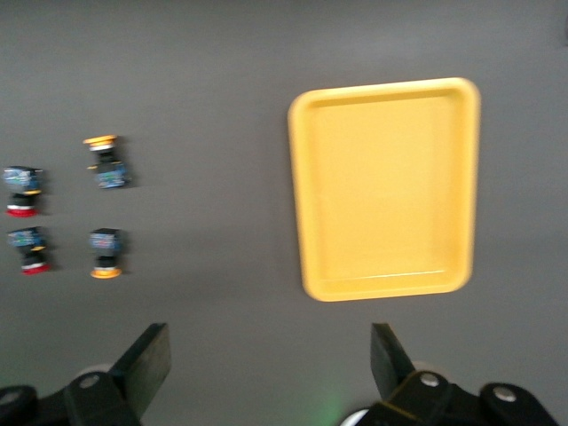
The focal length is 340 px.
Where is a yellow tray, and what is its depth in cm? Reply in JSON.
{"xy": [385, 153], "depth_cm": 52.9}
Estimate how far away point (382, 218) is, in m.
0.558
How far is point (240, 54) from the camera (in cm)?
49.9
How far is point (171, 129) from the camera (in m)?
0.531
